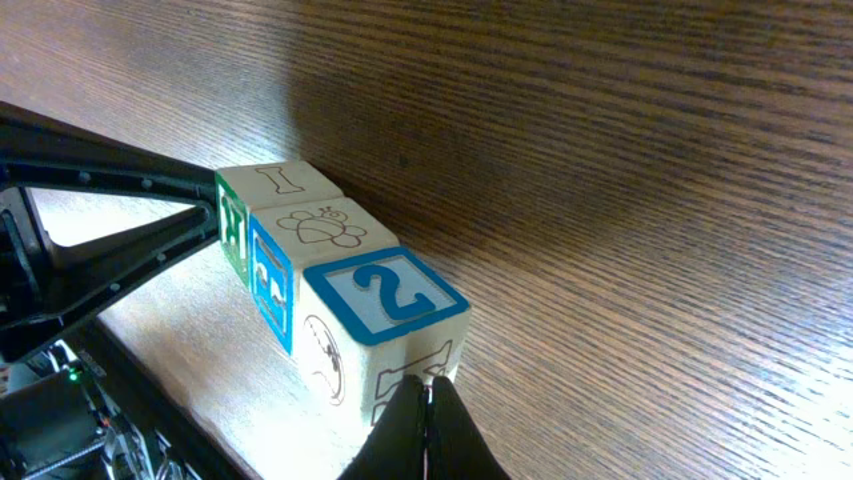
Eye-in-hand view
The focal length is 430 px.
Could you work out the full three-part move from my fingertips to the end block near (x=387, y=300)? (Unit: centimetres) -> left by 0.8, up by 1.8, forward by 1.0
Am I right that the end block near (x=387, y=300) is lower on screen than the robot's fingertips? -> no
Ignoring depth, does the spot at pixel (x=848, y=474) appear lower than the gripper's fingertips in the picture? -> yes
